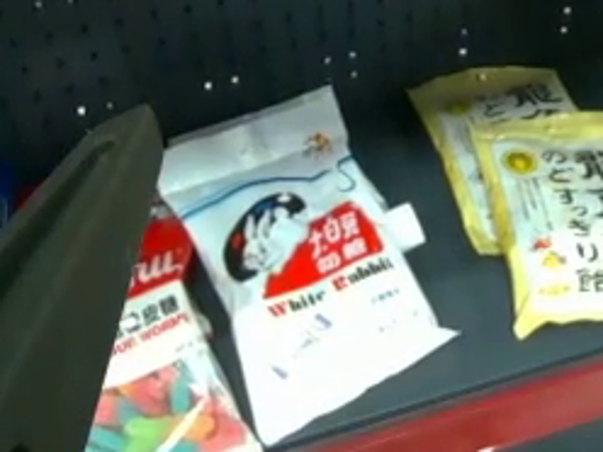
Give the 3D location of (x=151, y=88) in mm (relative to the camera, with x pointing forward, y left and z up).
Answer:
(639, 113, 107)

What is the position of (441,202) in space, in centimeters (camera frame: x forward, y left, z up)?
(60.9, -10.9, 1.8)

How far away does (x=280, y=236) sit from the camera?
54.9 centimetres

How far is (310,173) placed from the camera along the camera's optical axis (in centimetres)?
57.9

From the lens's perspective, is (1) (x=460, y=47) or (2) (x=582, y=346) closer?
(2) (x=582, y=346)

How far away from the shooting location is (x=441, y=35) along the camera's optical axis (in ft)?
2.16

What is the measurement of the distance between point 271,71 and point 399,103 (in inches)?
4.54

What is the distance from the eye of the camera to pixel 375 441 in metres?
0.51

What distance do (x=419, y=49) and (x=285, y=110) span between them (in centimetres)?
14.1

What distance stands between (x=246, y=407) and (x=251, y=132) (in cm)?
19.7

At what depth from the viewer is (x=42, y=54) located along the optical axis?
602 millimetres

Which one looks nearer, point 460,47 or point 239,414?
point 239,414

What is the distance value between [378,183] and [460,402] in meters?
0.19

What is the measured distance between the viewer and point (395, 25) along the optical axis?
64.3 centimetres

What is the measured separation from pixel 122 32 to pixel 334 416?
31.4 cm

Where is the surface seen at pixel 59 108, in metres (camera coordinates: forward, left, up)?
(0.636, 0.180, 0.090)

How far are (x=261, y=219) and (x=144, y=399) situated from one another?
13.6 cm

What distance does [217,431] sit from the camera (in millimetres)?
504

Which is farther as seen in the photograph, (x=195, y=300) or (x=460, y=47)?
(x=460, y=47)

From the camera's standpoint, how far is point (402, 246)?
22.56 inches

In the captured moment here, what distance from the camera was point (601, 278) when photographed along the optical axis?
0.53m
